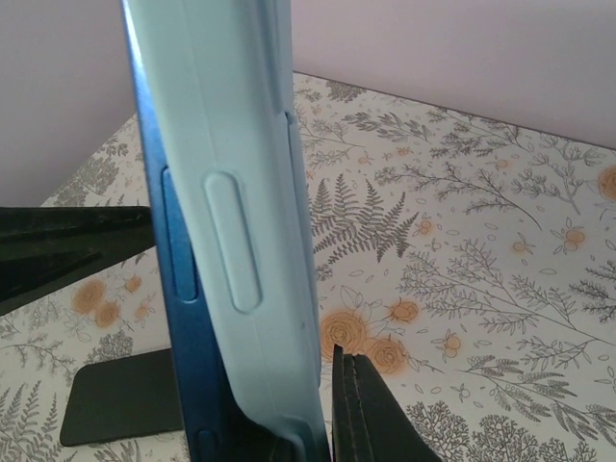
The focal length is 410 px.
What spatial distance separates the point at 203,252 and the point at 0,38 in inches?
25.46

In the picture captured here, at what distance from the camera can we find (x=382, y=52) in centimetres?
44.3

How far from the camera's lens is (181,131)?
0.043 meters

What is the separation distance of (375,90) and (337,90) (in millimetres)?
47

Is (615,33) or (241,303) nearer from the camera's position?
(241,303)

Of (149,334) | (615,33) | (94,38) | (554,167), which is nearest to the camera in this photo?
(615,33)

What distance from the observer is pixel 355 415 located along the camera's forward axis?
0.067 metres

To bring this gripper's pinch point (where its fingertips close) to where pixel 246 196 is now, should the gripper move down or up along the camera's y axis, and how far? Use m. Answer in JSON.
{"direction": "up", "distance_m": 0.039}

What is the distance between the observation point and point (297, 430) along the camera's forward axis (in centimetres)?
6.0

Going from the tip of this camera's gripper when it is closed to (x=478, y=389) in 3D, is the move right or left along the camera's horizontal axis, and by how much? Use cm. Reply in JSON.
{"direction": "right", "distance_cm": 11.7}

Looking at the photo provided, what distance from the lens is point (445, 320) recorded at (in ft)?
1.049

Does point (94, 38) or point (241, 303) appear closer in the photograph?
point (241, 303)

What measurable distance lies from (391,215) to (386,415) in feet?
1.091

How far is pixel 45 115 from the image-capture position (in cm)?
58.7

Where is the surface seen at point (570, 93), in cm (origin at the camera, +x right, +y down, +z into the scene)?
(22.2, -11.6, 34.4)

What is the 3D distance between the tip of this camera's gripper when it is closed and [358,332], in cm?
24.9

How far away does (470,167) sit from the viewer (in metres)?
0.388

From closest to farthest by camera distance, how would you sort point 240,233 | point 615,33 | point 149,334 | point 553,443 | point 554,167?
point 240,233 < point 553,443 < point 615,33 < point 554,167 < point 149,334

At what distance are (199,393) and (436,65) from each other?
0.426m

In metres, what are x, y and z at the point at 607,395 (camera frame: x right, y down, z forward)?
(0.195, 0.107, 0.262)

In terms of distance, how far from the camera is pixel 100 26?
597 millimetres

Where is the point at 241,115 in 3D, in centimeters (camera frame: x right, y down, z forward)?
(-0.7, -1.2, 4.2)

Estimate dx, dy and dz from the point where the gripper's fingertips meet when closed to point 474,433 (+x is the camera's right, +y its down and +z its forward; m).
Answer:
(0.109, 0.102, 0.179)

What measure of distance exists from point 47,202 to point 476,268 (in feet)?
1.819

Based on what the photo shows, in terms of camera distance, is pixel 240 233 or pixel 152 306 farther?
pixel 152 306

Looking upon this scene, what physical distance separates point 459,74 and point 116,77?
512 millimetres

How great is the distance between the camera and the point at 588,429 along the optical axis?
255 millimetres
